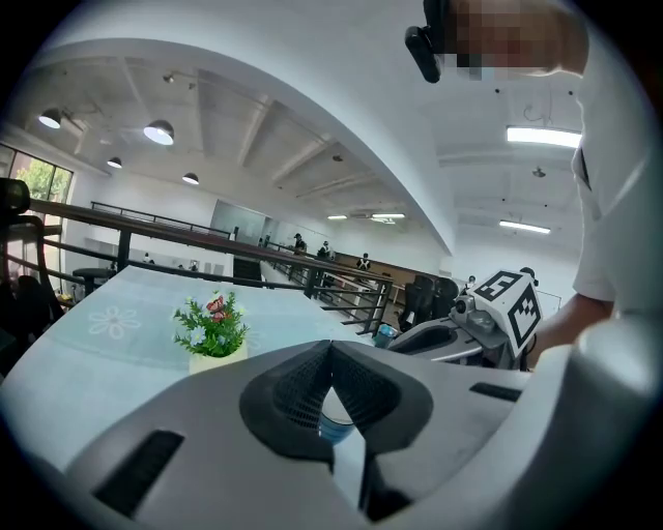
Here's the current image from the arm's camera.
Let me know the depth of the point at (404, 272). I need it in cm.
About 516 centimetres.

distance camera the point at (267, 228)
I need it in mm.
About 5829 millimetres.

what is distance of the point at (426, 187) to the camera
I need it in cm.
About 221 centimetres.

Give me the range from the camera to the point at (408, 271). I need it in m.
About 5.08 metres.

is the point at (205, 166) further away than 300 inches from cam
No.

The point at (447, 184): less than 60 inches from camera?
No.

